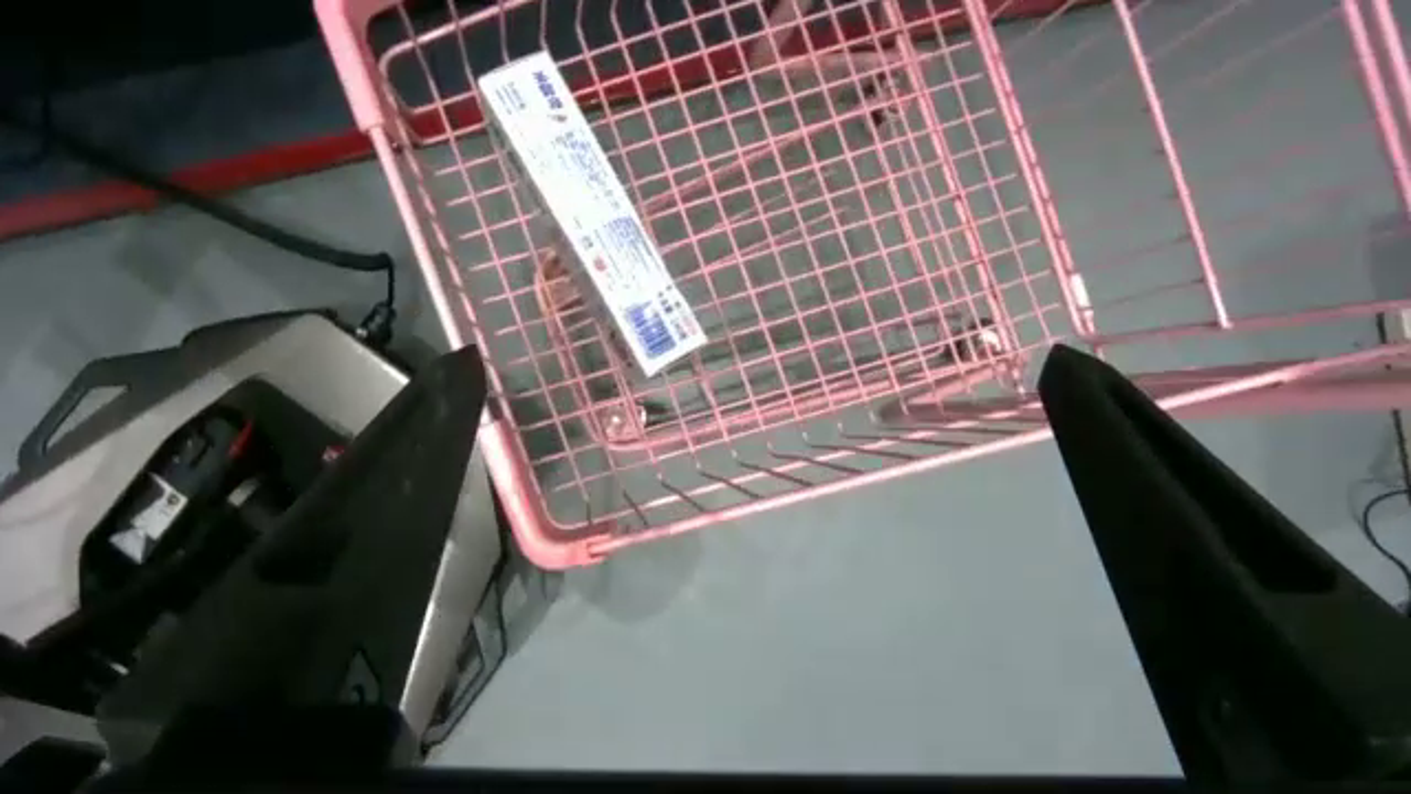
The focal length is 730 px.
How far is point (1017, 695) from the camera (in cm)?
111.7
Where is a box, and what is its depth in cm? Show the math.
Position in the image: (591, 212)
Edges: (507, 64), (674, 362)
Apparent size = √((674 - 507)² + (362 - 64)²) = 342 px
True size ≈ 19.7 cm
Depth = focal length × true size / apparent size = 730 × 19.7 / 342 = 42.0 cm
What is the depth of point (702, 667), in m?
1.08
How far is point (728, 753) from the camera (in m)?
1.10
